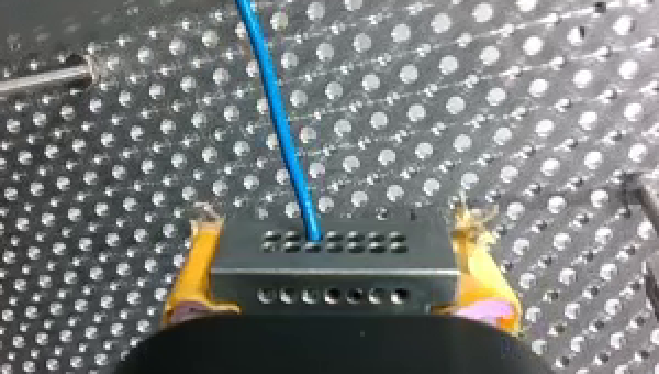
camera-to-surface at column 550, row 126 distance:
12.7 inches
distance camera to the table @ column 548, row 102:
12.6 inches
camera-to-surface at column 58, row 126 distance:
15.4 inches
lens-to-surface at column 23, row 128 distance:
15.6 inches
